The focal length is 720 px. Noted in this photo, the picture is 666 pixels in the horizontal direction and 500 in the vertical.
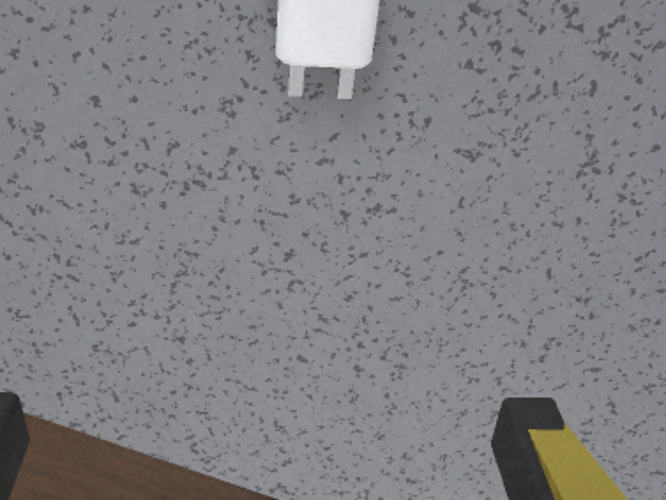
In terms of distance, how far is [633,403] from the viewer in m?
0.469

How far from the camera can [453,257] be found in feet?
1.286

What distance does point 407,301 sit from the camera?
1.338ft

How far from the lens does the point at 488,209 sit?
1.234 feet

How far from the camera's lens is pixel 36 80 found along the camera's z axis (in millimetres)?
317

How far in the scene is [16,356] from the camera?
411 millimetres

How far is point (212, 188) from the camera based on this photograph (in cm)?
35.6

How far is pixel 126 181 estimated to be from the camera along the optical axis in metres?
0.350
